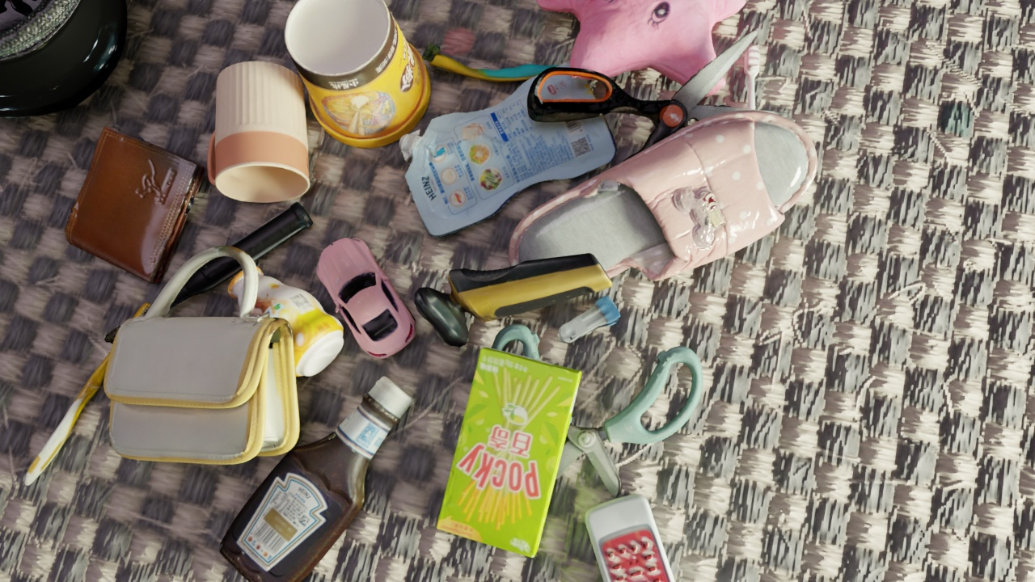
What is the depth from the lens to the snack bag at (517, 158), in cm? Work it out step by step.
Edges: (414, 202), (604, 118)
True span across the line of sight ~ 19.2 cm
Span in pixels = sqrt((604 - 414)**2 + (202 - 118)**2) = 208 px
Focal length ~ 740 px
Depth = focal length * true span / span in pixels = 740 * 19.2 / 208 = 68.3 cm
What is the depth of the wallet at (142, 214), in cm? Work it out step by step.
Edges: (156, 145), (110, 264)
True span across the line of sight ~ 12.1 cm
Span in pixels = sqrt((156 - 110)**2 + (264 - 145)**2) = 128 px
Depth = focal length * true span / span in pixels = 740 * 12.1 / 128 = 70.0 cm
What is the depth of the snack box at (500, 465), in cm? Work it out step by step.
Edges: (532, 359), (485, 544)
True span across the line of sight ~ 15.8 cm
Span in pixels = sqrt((532 - 485)**2 + (544 - 359)**2) = 191 px
Depth = focal length * true span / span in pixels = 740 * 15.8 / 191 = 61.2 cm
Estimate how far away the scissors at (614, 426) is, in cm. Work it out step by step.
Edges: (493, 348), (691, 350)
True span across the line of sight ~ 16.8 cm
Span in pixels = sqrt((691 - 493)**2 + (350 - 348)**2) = 198 px
Depth = focal length * true span / span in pixels = 740 * 16.8 / 198 = 62.8 cm
